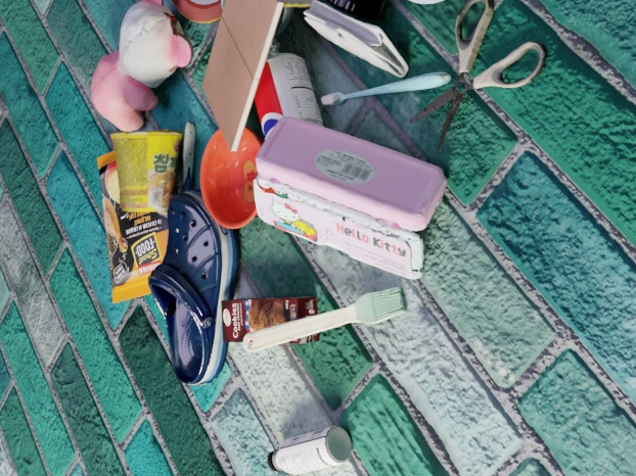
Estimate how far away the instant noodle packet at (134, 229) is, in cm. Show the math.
Edges: (139, 131), (139, 297)
Physical size ≈ 23.8 cm
Size in pixels = 297 - 131 = 166 px
Focal length ≈ 940 px
Depth = focal length × physical size / size in pixels = 940 × 23.8 / 166 = 134.8 cm
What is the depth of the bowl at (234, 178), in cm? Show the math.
Edges: (245, 127), (239, 228)
Physical size ≈ 12.7 cm
Size in pixels = √((245 - 239)² + (228 - 127)²) = 101 px
Depth = focal length × physical size / size in pixels = 940 × 12.7 / 101 = 118.2 cm
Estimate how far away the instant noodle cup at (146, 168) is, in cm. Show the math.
Edges: (146, 131), (146, 211)
Physical size ≈ 10.9 cm
Size in pixels = 211 - 131 = 80 px
Depth = focal length × physical size / size in pixels = 940 × 10.9 / 80 = 128.1 cm
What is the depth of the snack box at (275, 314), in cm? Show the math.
Edges: (221, 316), (317, 312)
Physical size ≈ 11.5 cm
Size in pixels = √((317 - 221)² + (316 - 312)²) = 96 px
Depth = focal length × physical size / size in pixels = 940 × 11.5 / 96 = 112.6 cm
